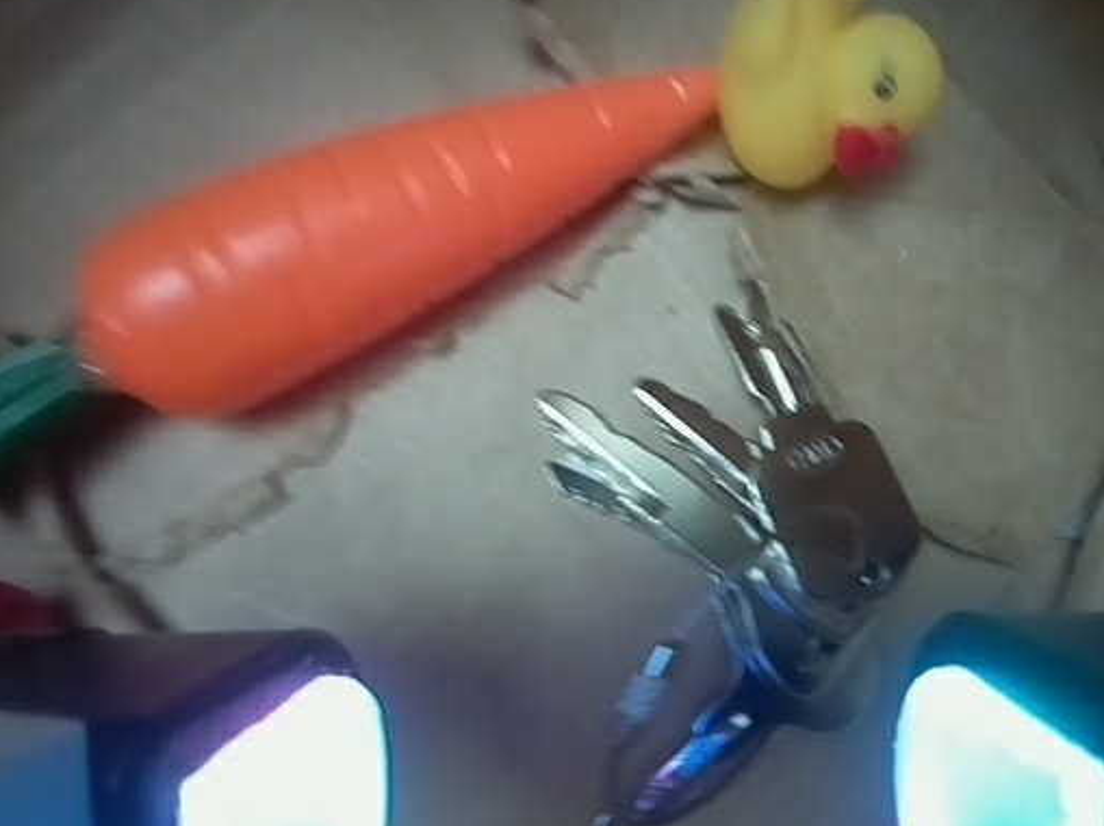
**If I'm facing the camera, should I look to my right or left of the silver keys located at column 753, row 547 to find the orange carrot located at column 374, row 235?**
Right

**Pick the item nearer the photo's right edge: the silver keys located at column 753, row 547 or the orange carrot located at column 374, row 235?**
The silver keys

**Which of the orange carrot located at column 374, row 235 or the yellow rubber duck located at column 825, row 74 leaves more empty space between itself and the bottom of the image?**
The yellow rubber duck

